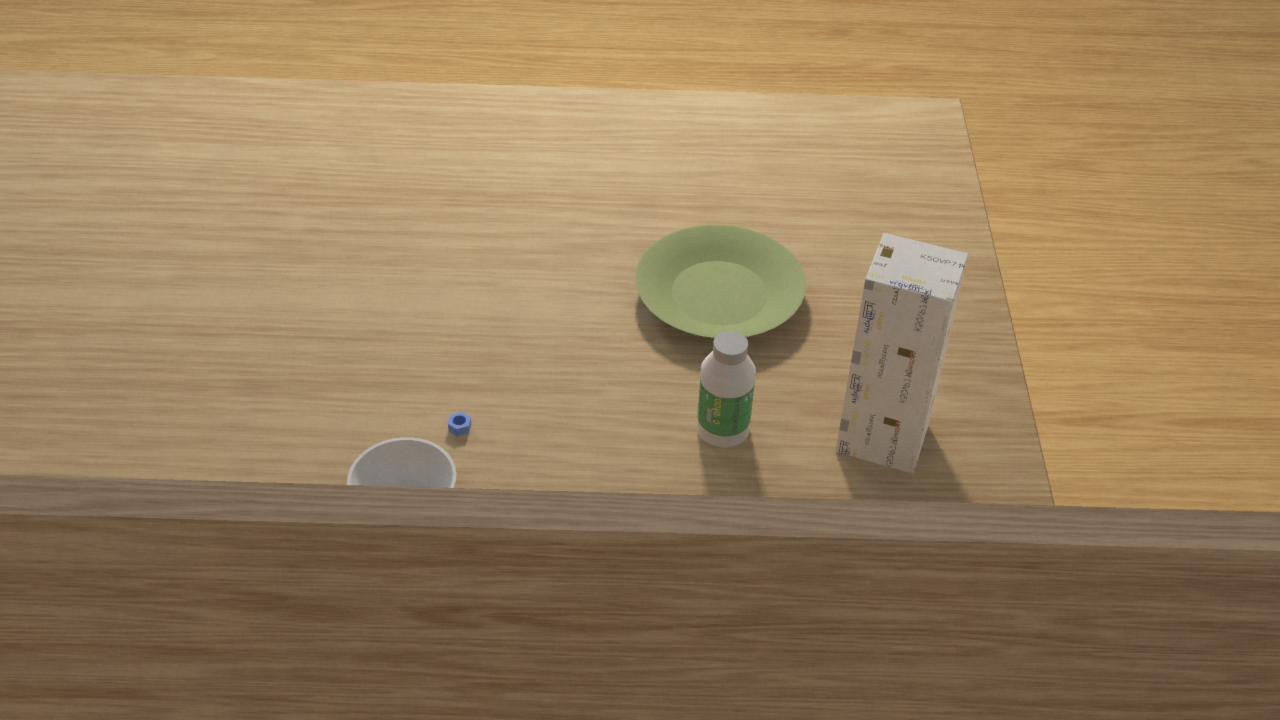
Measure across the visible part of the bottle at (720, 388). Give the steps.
True size ~ 4.8 cm
Edge pixels: (699, 386), (753, 391)
Apparent size = sqrt((753 - 699)**2 + (391 - 386)**2) = 54 px
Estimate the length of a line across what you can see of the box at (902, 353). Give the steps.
True size ~ 7.4 cm
Edge pixels: (854, 342), (942, 363)
Apparent size = sqrt((942 - 854)**2 + (363 - 342)**2) = 90 px
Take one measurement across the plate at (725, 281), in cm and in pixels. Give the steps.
True size ~ 17.0 cm
Edge pixels: (636, 281), (805, 281)
Apparent size = 805 - 636 = 169 px
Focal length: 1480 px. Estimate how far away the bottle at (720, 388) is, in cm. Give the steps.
Distance = focal length * true size / apparent size = 1480 * 4.8 / 54 = 131.6 cm
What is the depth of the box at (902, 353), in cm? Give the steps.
Distance = focal length * true size / apparent size = 1480 * 7.4 / 90 = 121.7 cm
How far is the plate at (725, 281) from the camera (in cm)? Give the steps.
Distance = focal length * true size / apparent size = 1480 * 17.0 / 169 = 148.9 cm
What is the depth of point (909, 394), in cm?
127.1
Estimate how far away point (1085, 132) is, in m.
2.773
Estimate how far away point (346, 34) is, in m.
2.951
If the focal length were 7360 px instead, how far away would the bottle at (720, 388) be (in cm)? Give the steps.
Distance = focal length * true size / apparent size = 7360 * 4.8 / 54 = 654.2 cm
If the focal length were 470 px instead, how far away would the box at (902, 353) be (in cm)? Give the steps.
Distance = focal length * true size / apparent size = 470 * 7.4 / 90 = 38.6 cm
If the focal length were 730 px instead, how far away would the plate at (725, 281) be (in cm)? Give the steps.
Distance = focal length * true size / apparent size = 730 * 17.0 / 169 = 73.4 cm
